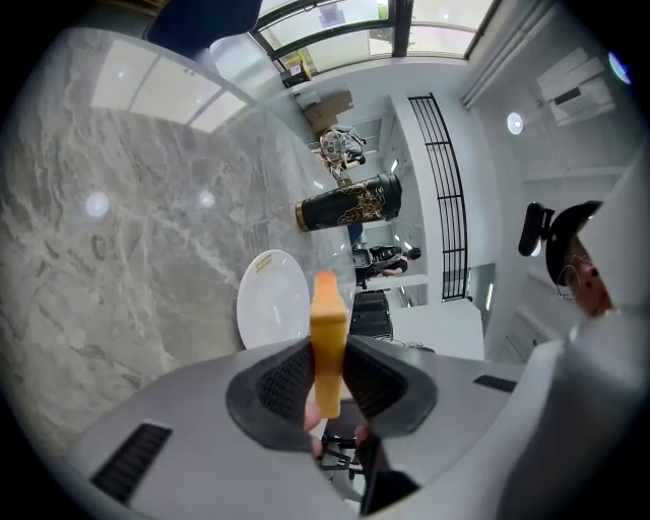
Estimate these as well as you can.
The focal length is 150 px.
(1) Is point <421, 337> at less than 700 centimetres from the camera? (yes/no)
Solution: Yes.
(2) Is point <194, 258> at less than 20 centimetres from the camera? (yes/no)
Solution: Yes.
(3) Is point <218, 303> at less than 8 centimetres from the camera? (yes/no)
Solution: No.
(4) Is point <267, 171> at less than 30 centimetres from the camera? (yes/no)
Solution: Yes.
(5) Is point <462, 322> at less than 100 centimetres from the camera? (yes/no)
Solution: No.
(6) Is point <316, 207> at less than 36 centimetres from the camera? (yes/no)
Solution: Yes.
